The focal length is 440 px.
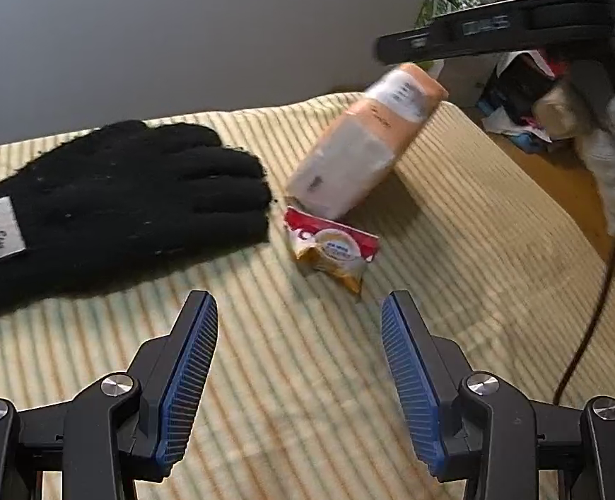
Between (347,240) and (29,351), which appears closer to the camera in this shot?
(29,351)

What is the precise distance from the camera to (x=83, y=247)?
0.205 m

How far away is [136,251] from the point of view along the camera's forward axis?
0.217 meters

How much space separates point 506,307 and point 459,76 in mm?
729

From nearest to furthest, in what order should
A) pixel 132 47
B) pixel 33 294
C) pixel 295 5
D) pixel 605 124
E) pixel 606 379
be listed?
pixel 605 124
pixel 33 294
pixel 606 379
pixel 132 47
pixel 295 5

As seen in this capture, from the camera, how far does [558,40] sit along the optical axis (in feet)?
0.467

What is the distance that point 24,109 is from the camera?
1.827ft

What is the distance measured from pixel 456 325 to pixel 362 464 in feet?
0.358

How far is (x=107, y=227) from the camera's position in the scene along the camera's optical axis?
0.214 m

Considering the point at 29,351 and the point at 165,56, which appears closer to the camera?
the point at 29,351

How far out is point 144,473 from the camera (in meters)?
0.068

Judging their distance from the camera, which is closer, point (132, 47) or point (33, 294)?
point (33, 294)

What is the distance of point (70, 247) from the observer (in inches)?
7.99

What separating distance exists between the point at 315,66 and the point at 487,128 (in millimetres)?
440

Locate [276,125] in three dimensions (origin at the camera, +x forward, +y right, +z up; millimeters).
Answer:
(336, -24, 98)

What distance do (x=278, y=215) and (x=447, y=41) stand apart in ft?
0.501

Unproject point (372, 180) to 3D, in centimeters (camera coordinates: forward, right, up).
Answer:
(25.0, 3.8, 4.0)

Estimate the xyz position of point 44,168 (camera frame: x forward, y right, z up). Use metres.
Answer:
(0.228, -0.160, 0.045)

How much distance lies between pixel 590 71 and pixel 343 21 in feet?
2.168

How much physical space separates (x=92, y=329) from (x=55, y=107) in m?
0.547

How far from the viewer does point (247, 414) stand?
0.200 m

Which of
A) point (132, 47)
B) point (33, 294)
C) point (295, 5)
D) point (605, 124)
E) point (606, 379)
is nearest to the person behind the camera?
point (605, 124)

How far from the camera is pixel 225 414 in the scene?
0.197 meters
